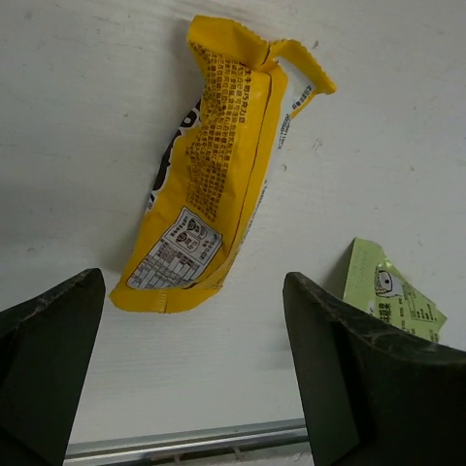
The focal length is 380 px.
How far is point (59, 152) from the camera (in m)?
0.15
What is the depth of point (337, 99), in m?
0.18
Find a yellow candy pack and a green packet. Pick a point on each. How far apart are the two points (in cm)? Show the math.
Yellow candy pack: at (209, 188), depth: about 14.9 cm
Green packet: at (378, 288), depth: about 22.8 cm
Gap across the image: about 11.4 cm
Depth gap = 22.8 - 14.9 = 7.9 cm
Distance = sqrt(gap across the image^2 + depth gap^2) = sqrt(11.4^2 + 7.9^2) = 13.9 cm
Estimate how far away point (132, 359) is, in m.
0.21
